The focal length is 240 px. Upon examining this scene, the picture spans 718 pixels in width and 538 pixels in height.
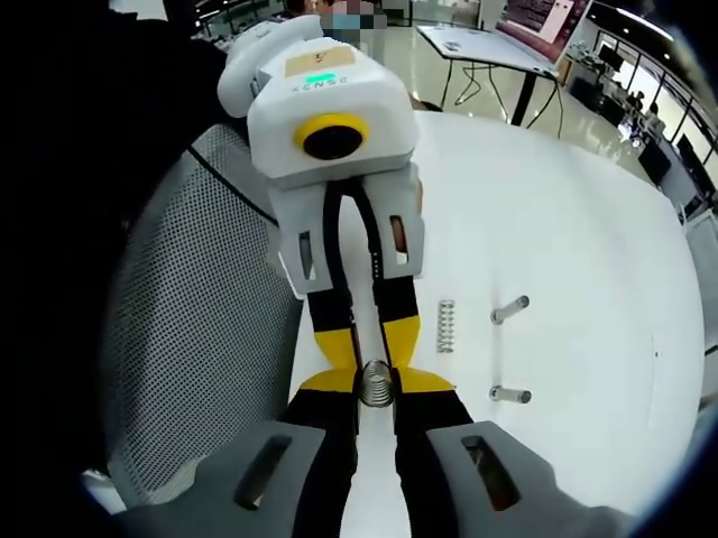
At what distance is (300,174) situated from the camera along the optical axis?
9.9 cm

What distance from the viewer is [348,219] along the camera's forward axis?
29.2cm

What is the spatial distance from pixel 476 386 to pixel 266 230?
0.869ft

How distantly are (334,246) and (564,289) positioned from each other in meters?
0.29

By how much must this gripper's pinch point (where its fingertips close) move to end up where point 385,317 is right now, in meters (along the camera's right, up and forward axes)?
(0.005, 0.033, 0.003)

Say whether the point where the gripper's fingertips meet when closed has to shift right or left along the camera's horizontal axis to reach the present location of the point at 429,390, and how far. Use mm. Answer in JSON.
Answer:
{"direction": "right", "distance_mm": 20}

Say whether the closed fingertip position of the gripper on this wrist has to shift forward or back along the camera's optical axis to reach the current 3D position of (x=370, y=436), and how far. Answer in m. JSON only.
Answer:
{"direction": "forward", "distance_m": 0.056}

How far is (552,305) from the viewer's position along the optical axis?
0.22 meters

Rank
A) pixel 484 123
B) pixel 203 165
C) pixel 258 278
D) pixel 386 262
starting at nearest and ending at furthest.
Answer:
pixel 386 262 → pixel 203 165 → pixel 258 278 → pixel 484 123

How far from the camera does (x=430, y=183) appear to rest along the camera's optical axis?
30.9cm

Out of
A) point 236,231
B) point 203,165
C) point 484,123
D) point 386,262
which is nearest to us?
point 386,262

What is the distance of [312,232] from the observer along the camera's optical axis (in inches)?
4.83

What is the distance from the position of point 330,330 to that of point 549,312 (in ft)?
0.82

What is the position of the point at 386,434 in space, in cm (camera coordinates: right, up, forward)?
(1.7, -15.7, 18.1)

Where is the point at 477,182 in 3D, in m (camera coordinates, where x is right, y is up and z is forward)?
(0.160, 0.123, 0.306)

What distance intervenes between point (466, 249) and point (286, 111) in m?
0.25

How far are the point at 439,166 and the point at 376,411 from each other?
1.083 ft

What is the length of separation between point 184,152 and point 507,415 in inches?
15.08

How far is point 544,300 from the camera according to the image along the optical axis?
222 millimetres

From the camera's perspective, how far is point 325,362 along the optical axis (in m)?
0.22

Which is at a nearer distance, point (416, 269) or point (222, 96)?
point (222, 96)

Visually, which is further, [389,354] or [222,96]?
[389,354]

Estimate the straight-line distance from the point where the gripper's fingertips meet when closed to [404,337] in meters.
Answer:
0.03

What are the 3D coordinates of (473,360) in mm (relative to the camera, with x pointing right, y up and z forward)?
(105, -94, 206)

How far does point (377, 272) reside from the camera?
0.13 m

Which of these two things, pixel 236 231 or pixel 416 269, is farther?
pixel 236 231

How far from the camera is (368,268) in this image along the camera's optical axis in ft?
0.85
